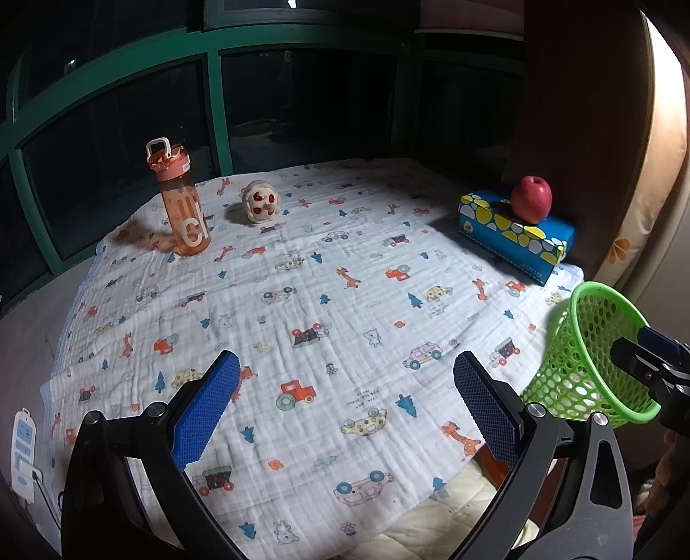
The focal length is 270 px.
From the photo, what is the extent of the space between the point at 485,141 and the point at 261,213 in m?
0.64

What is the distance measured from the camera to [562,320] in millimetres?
316

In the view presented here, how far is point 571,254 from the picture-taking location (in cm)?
41.8

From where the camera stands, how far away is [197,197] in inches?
16.46

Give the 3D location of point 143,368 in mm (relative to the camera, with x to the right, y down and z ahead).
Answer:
(-279, 123, 269)

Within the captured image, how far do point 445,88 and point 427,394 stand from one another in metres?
0.85

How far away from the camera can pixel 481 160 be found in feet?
2.17

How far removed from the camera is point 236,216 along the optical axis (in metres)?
0.56

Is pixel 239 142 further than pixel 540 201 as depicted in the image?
Yes

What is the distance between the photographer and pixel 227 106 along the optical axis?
0.52m

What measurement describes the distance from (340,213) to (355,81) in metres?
0.47

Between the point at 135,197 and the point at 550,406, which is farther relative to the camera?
the point at 135,197

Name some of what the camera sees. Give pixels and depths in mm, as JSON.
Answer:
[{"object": "orange bottle", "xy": [183, 205], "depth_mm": 397}, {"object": "small round toy", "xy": [260, 201], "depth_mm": 497}, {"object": "desk", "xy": [367, 276], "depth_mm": 413}]

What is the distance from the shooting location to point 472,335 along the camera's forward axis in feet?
1.04

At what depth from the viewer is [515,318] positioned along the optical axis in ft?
1.10

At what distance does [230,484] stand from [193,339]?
0.20 m

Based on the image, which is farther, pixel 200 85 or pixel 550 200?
pixel 200 85

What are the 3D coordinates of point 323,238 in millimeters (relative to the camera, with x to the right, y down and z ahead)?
(-44, -74, 493)
